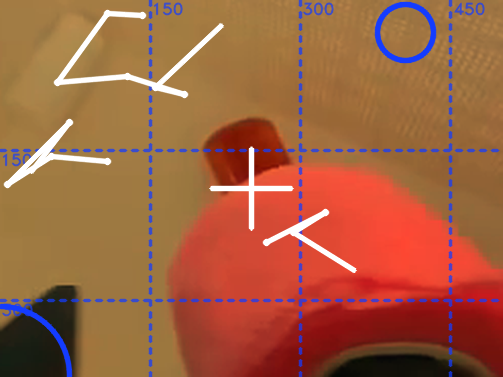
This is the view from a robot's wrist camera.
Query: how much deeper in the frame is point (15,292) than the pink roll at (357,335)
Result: 28.8 centimetres
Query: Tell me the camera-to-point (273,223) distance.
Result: 10.0 centimetres
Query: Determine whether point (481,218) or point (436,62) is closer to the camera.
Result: Point (436,62)
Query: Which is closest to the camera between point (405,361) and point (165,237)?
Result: Point (405,361)
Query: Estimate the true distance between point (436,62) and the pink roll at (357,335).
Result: 24.8 centimetres
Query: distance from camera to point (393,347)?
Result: 8.5 centimetres
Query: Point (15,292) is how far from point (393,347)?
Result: 33.2 centimetres
